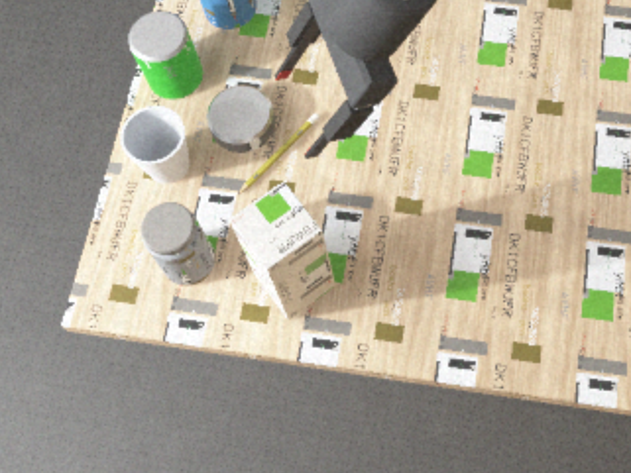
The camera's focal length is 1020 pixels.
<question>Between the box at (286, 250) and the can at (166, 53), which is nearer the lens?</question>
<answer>box</answer>
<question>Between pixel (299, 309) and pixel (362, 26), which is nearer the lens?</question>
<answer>pixel (362, 26)</answer>
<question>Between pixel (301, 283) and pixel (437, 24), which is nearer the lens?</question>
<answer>pixel (301, 283)</answer>
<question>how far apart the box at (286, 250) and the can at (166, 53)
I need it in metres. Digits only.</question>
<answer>0.34</answer>
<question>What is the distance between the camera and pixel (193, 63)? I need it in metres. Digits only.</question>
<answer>1.31</answer>
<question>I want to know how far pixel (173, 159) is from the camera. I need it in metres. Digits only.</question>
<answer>1.24</answer>
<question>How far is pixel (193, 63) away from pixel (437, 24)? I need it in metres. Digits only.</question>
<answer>0.33</answer>
